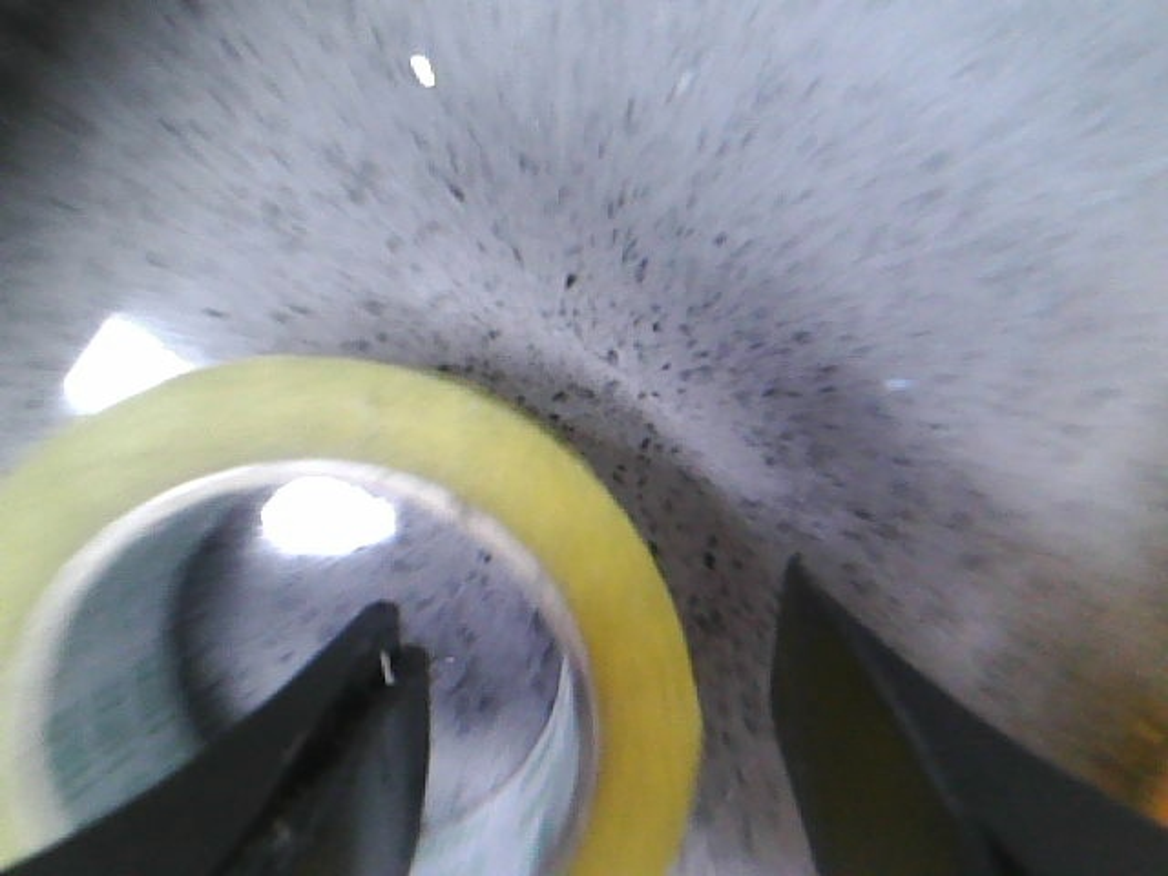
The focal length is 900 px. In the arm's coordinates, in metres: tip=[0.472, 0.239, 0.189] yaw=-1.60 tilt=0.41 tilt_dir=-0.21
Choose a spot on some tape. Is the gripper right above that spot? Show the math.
Tape: pixel (274, 409)
Going straight down, the gripper lands at: (594, 646)
Offset right in the picture ≈ -0.043 m
Offset up in the picture ≈ 0.035 m
Picture right, in the arm's axes = (cos(yaw), sin(yaw)) = (cos(-1.60), sin(-1.60)) = (-0.029, -1.000)
Picture up, in the arm's axes = (-sin(yaw), cos(yaw)) = (1.000, -0.029)
Move = offset right · picture right + offset up · picture up = -0.043 · (-0.029, -1.000) + 0.035 · (1.000, -0.029) = (0.036, 0.042) m
New position = tip + move = (0.472, 0.239) + (0.036, 0.042) = (0.508, 0.281) m
Length of the move = √(0.036² + 0.042²) = 0.055 m
Lined up (within 0.02 m)? 0.055 ≥ 0.02, so no
